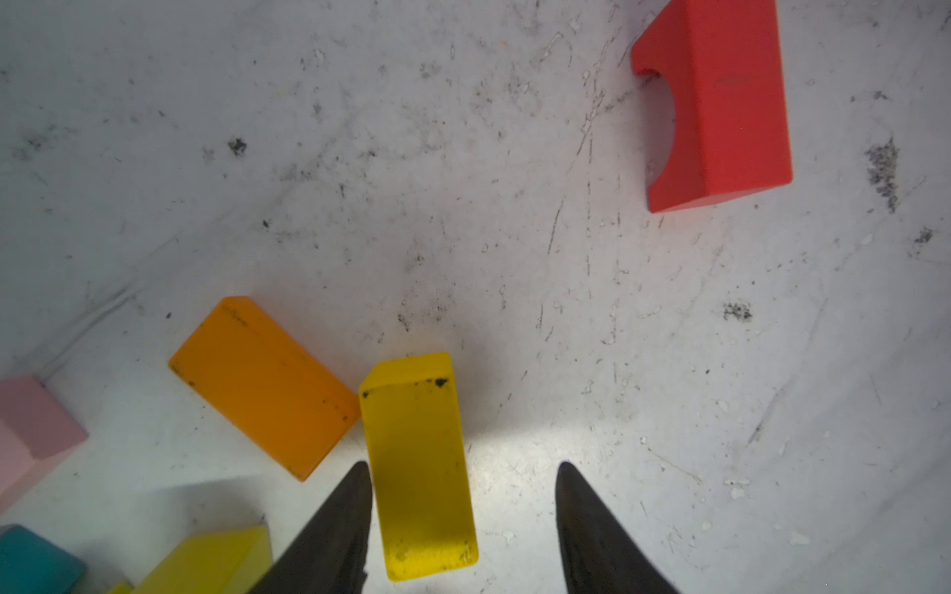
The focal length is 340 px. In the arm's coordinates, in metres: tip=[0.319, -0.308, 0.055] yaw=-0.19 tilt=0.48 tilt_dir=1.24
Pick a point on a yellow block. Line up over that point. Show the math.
Yellow block: at (416, 463)
Going straight down, the gripper lands at: (461, 468)
Offset right in the picture: about -0.014 m
Offset up in the picture: about 0.001 m
Picture right, in the arm's axes = (cos(yaw), sin(yaw)) = (cos(-0.19), sin(-0.19)) = (0.982, -0.189)
Picture up, in the arm's axes = (-sin(yaw), cos(yaw)) = (0.189, 0.982)
Move = offset right * picture right + offset up * picture up = -0.014 * (0.982, -0.189) + 0.001 * (0.189, 0.982) = (-0.014, 0.004) m
Target = tip + move = (0.319, -0.308) + (-0.014, 0.004) = (0.305, -0.304) m
Distance to move = sqrt((-0.014)^2 + 0.004^2) = 0.015 m
Lined up already (within 0.02 m)? 0.015 < 0.02, so yes
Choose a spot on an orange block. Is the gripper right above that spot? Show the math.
Orange block: at (263, 385)
Going straight down, the gripper lands at: (461, 468)
Offset right in the picture: about -0.064 m
Offset up in the picture: about 0.022 m
Picture right, in the arm's axes = (cos(yaw), sin(yaw)) = (cos(-0.19), sin(-0.19)) = (0.982, -0.189)
Picture up, in the arm's axes = (-sin(yaw), cos(yaw)) = (0.189, 0.982)
Move = offset right * picture right + offset up * picture up = -0.064 * (0.982, -0.189) + 0.022 * (0.189, 0.982) = (-0.059, 0.034) m
Target = tip + move = (0.319, -0.308) + (-0.059, 0.034) = (0.260, -0.274) m
Distance to move = sqrt((-0.059)^2 + 0.034^2) = 0.068 m
Lined up (within 0.02 m)? 0.068 >= 0.02, so no
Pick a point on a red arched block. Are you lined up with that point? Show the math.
Red arched block: at (714, 103)
Going straight down, the gripper lands at: (461, 468)
Offset right in the picture: about 0.077 m
Offset up in the picture: about 0.104 m
Picture right, in the arm's axes = (cos(yaw), sin(yaw)) = (cos(-0.19), sin(-0.19)) = (0.982, -0.189)
Picture up, in the arm's axes = (-sin(yaw), cos(yaw)) = (0.189, 0.982)
Move = offset right * picture right + offset up * picture up = 0.077 * (0.982, -0.189) + 0.104 * (0.189, 0.982) = (0.095, 0.088) m
Target = tip + move = (0.319, -0.308) + (0.095, 0.088) = (0.414, -0.220) m
Distance to move = sqrt(0.095^2 + 0.088^2) = 0.129 m
Lined up (within 0.02 m)? 0.129 >= 0.02, so no
